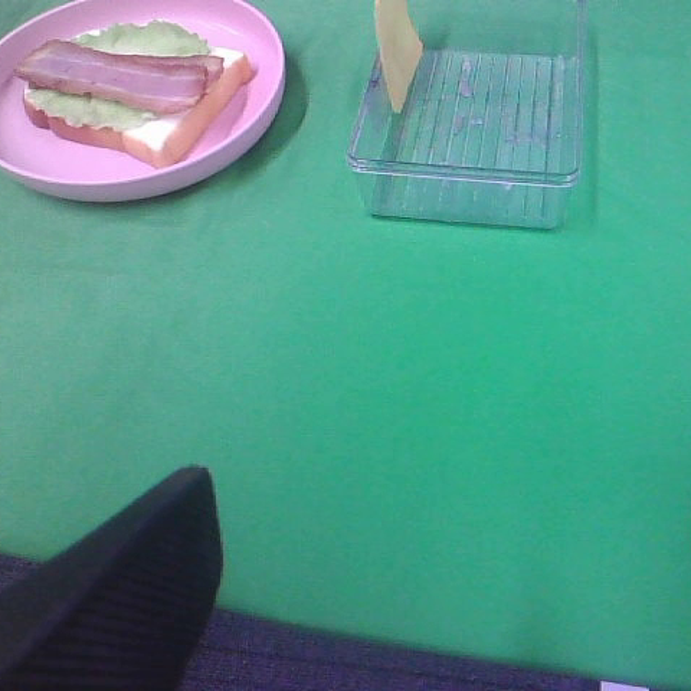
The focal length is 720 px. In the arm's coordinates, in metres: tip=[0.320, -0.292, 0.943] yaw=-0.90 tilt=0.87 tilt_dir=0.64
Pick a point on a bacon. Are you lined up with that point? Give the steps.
Bacon: at (160, 85)
Where the gripper would land if lowered straight down: (422, 636)
Error right in the picture ≈ -0.174 m
Error up in the picture ≈ 0.333 m
Picture right, in the arm's axes = (cos(yaw), sin(yaw)) = (cos(-0.90), sin(-0.90)) = (0.622, -0.783)
Picture up, in the arm's axes = (-sin(yaw), cos(yaw)) = (0.783, 0.622)
Move = error right · picture right + error up · picture up = -0.174 · (0.622, -0.783) + 0.333 · (0.783, 0.622) = (0.153, 0.343) m
Target = tip + move = (0.320, -0.292) + (0.153, 0.343) = (0.473, 0.051) m
Length of the move = √(0.153² + 0.343²) = 0.376 m
Lined up (within 0.02 m)? 0.376 ≥ 0.02, so no
